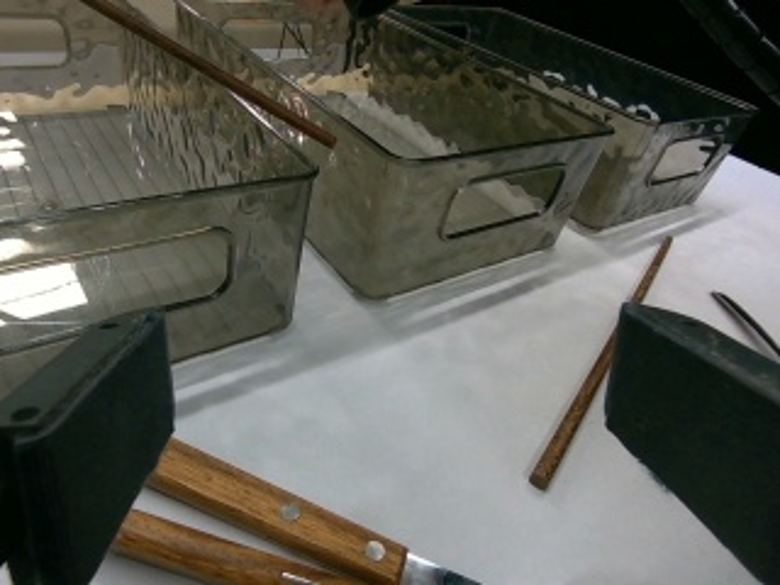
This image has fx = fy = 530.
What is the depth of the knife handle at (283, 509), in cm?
15.5
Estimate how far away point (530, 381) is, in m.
0.23
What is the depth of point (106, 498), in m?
0.07
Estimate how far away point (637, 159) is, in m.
0.32
